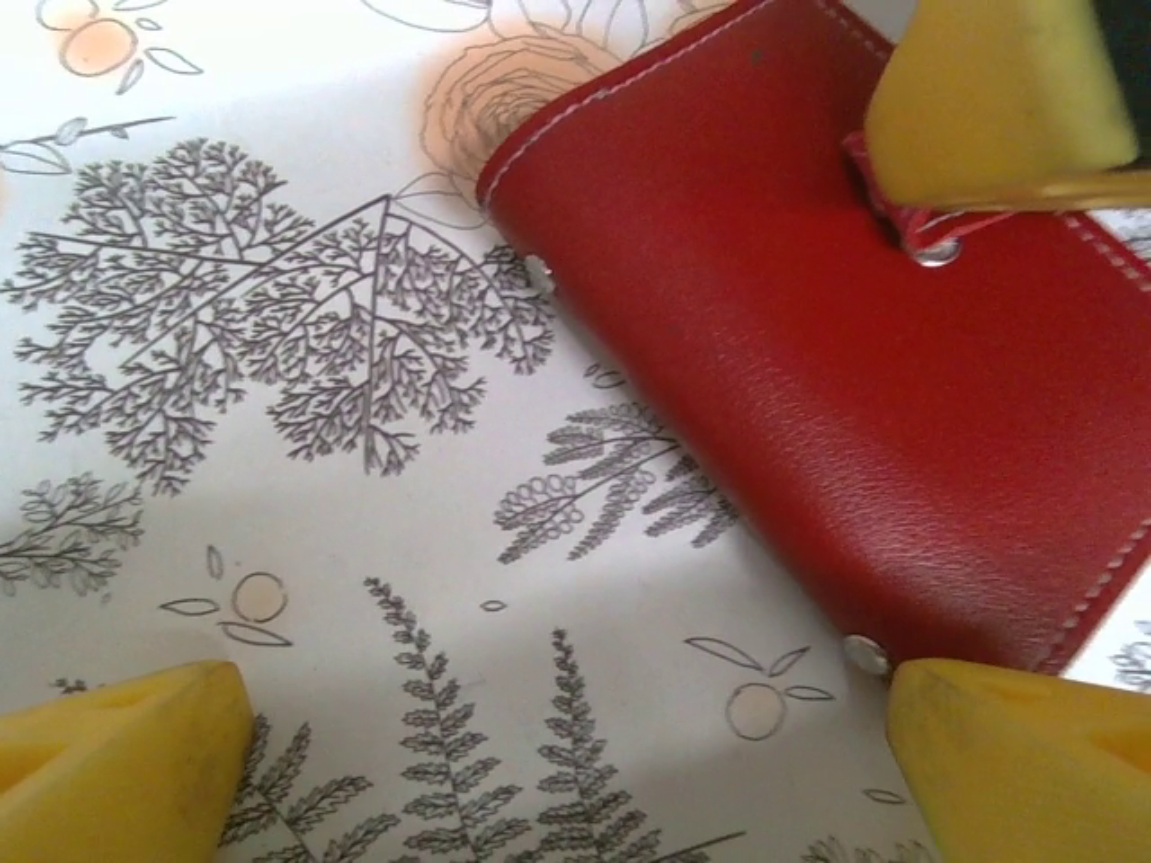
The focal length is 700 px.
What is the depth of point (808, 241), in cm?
10.2
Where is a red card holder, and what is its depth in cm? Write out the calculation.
Pixel: (925, 432)
Endpoints: (653, 51), (1118, 595)
Apparent size = √((1118 − 653)² + (595 − 51)²) = 716 px
Physical size ≈ 10.3 cm
Depth = focal length × physical size ÷ apparent size = 700 × 10.3 ÷ 716 = 10.1 cm
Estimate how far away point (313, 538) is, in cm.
10.3
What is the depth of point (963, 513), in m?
0.09
